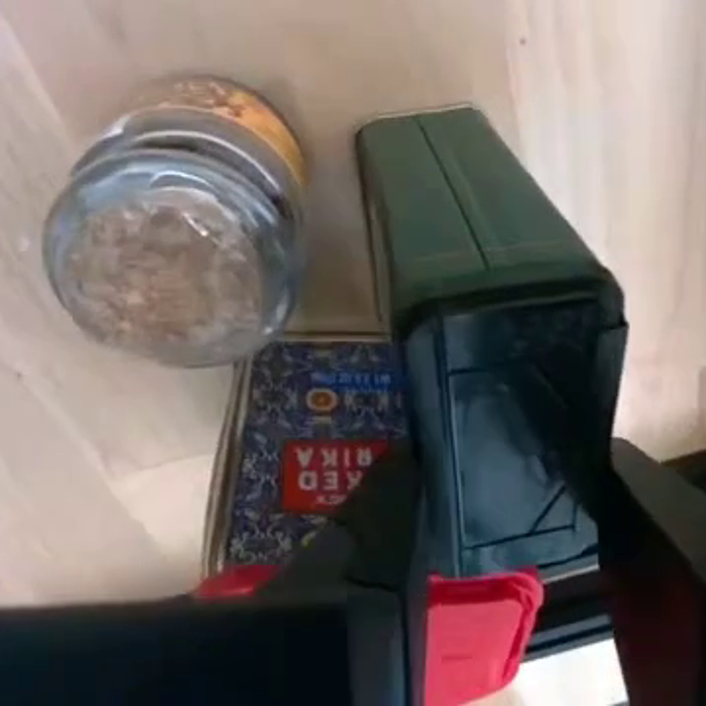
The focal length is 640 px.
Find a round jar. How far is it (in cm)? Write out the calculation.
Location: (171, 234)
Edges: (48, 217), (297, 223)
Size in the image = sqrt((297 - 48)^2 + (223 - 217)^2) = 249 px
True size: about 3.6 cm
Depth = focal length * true size / size in the image = 640 * 3.6 / 249 = 9.3 cm
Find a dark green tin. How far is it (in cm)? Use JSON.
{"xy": [471, 255], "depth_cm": 9.2}
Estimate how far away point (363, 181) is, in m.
0.14
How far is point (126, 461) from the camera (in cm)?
19.3
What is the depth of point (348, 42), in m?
0.13
